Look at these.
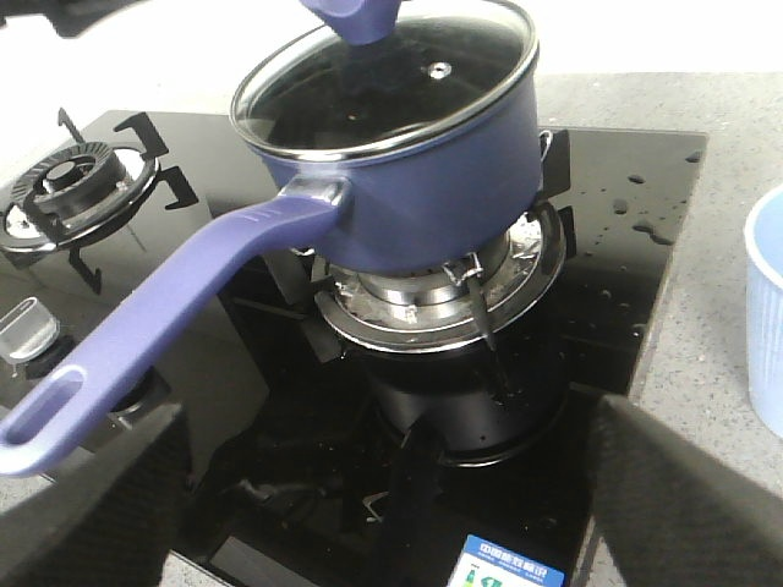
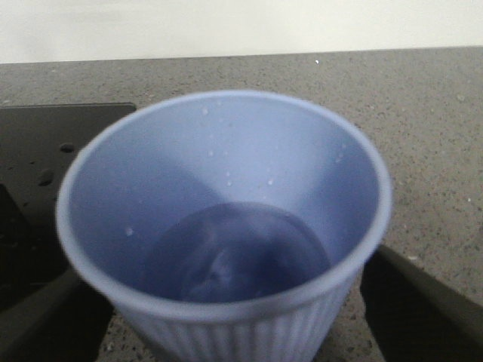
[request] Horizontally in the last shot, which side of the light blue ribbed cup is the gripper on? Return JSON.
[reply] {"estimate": "right"}
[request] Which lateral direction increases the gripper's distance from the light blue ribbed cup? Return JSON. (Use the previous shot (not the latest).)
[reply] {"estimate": "left"}
